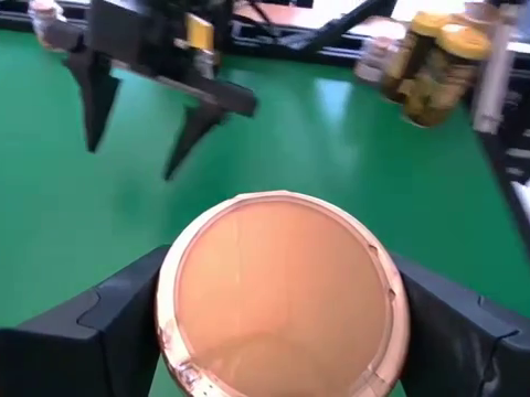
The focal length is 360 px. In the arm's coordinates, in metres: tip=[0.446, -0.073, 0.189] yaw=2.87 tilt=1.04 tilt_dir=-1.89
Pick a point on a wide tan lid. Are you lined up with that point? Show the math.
Wide tan lid: pixel (279, 292)
Going straight down, the gripper lands at: (271, 264)
Offset right in the image ≈ -0.002 m
Offset up in the image ≈ -0.016 m
Image right, in the arm's axes = (cos(yaw), sin(yaw)) = (cos(2.87), sin(2.87)) = (-0.963, 0.268)
Image up, in the arm's axes = (-sin(yaw), cos(yaw)) = (-0.268, -0.963)
Move = offset right × image right + offset up × image up = -0.002 × (-0.963, 0.268) + (-0.016) × (-0.268, -0.963) = (0.006, 0.015) m
New position = tip + move = (0.446, -0.073) + (0.006, 0.015) = (0.452, -0.058) m
Length of the move = √(0.006² + 0.015²) = 0.016 m
Lined up (within 0.02 m)? 0.016 < 0.02, so yes
